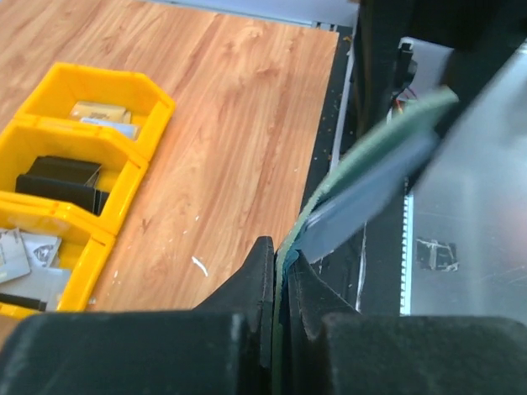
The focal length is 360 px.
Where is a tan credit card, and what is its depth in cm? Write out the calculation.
Location: (86, 109)
Opposite edges: (72, 110), (126, 113)
Span in pixels = √((126 − 72)² + (113 − 110)²) = 54 px
Physical span ≈ 9.0 cm
Distance = focal length × physical span ÷ span in pixels = 360 × 9.0 ÷ 54 = 60.0 cm
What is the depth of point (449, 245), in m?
0.503
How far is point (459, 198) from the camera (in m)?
0.546
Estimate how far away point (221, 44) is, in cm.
70.7
